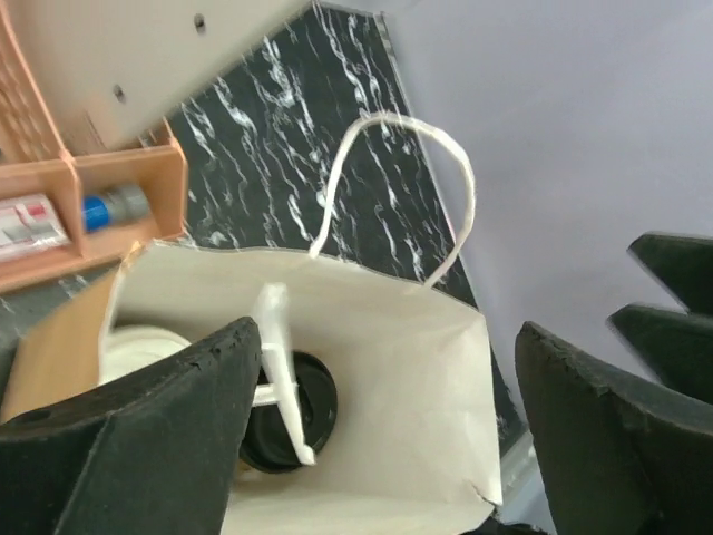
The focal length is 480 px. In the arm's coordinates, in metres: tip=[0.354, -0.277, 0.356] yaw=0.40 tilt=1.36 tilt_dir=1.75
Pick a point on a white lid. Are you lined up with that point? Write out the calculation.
White lid: pixel (140, 344)
Where the gripper would land if it went straight down: (82, 411)
Gap right in the picture ~ -0.012 m, ignoring height (the point only appears right of the landing spot because of the viewpoint)
Gap up in the picture ~ 0.026 m
Picture right, in the arm's axes = (cos(yaw), sin(yaw)) = (cos(0.40), sin(0.40)) = (0.921, 0.389)
Picture up, in the arm's axes = (-sin(yaw), cos(yaw)) = (-0.389, 0.921)
Move = gap right * picture right + gap up * picture up = -0.012 * (0.921, 0.389) + 0.026 * (-0.389, 0.921) = (-0.021, 0.019) m
Goal = tip + move = (0.354, -0.277) + (-0.021, 0.019) = (0.333, -0.258) m
Length of the move = sqrt((-0.021)**2 + 0.019**2) = 0.028 m
Lined up (within 0.02 m)? 0.028 >= 0.02, so no
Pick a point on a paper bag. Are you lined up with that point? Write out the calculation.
Paper bag: pixel (403, 478)
Where the gripper would land if it went straight down: (82, 411)
Gap right in the picture ~ 0.155 m
Gap up in the picture ~ -0.046 m
Picture right, in the arm's axes = (cos(yaw), sin(yaw)) = (cos(0.40), sin(0.40)) = (0.921, 0.389)
Picture up, in the arm's axes = (-sin(yaw), cos(yaw)) = (-0.389, 0.921)
Move = gap right * picture right + gap up * picture up = 0.155 * (0.921, 0.389) + (-0.046) * (-0.389, 0.921) = (0.161, 0.018) m
Goal = tip + move = (0.354, -0.277) + (0.161, 0.018) = (0.515, -0.259) m
Length of the move = sqrt(0.161**2 + 0.018**2) = 0.162 m
Lined up (within 0.02 m)? 0.162 >= 0.02, so no
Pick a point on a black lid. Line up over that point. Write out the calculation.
Black lid: pixel (265, 450)
Where the gripper would land if it went straight down: (82, 411)
Gap right in the picture ~ 0.084 m
Gap up in the picture ~ -0.029 m
Picture right, in the arm's axes = (cos(yaw), sin(yaw)) = (cos(0.40), sin(0.40)) = (0.921, 0.389)
Picture up, in the arm's axes = (-sin(yaw), cos(yaw)) = (-0.389, 0.921)
Move = gap right * picture right + gap up * picture up = 0.084 * (0.921, 0.389) + (-0.029) * (-0.389, 0.921) = (0.089, 0.006) m
Goal = tip + move = (0.354, -0.277) + (0.089, 0.006) = (0.443, -0.271) m
Length of the move = sqrt(0.089**2 + 0.006**2) = 0.089 m
Lined up to begin with (within 0.02 m)? 0.089 >= 0.02, so no
